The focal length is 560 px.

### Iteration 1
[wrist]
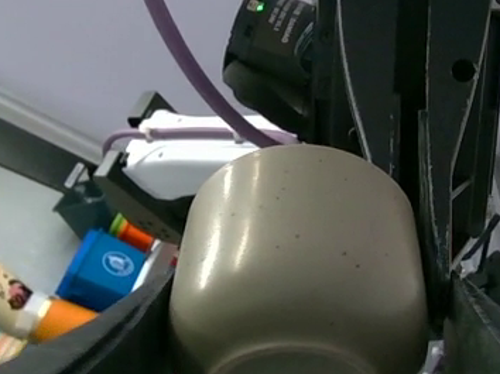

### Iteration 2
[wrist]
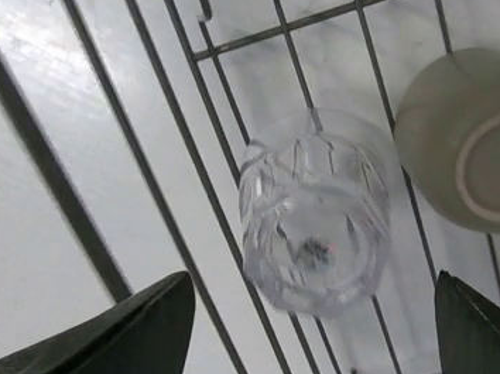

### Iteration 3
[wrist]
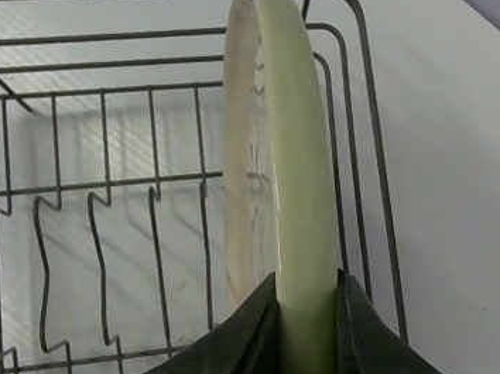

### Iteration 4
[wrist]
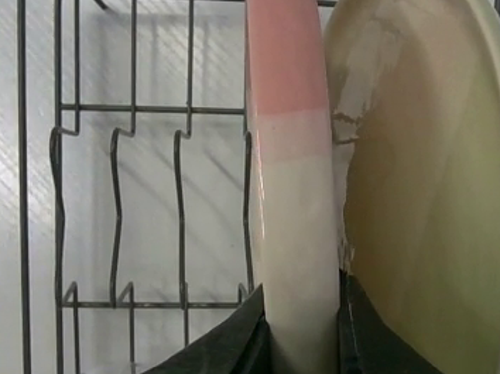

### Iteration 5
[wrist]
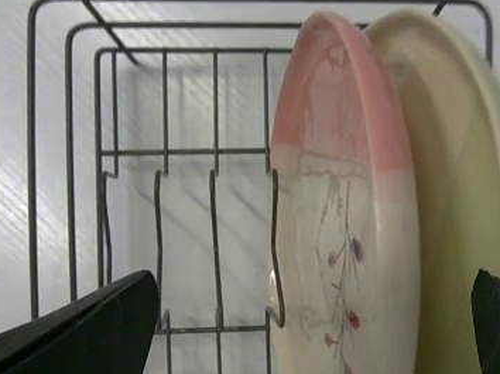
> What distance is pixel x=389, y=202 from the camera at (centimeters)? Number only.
15.1
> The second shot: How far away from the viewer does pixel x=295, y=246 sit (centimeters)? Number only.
17.8
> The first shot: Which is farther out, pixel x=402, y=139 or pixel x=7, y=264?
pixel x=7, y=264
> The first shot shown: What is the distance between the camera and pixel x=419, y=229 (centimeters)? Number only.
14.7
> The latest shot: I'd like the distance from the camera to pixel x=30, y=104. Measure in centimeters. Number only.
37.5
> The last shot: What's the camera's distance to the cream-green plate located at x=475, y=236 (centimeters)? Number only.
17.0
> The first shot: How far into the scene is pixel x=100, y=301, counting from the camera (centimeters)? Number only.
295.5
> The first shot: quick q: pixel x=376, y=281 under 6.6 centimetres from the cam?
No.
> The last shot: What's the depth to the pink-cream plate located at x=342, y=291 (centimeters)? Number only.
20.7
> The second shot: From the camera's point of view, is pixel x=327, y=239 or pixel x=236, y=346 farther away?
pixel x=236, y=346
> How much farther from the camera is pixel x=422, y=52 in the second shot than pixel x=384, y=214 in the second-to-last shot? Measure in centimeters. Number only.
5.6
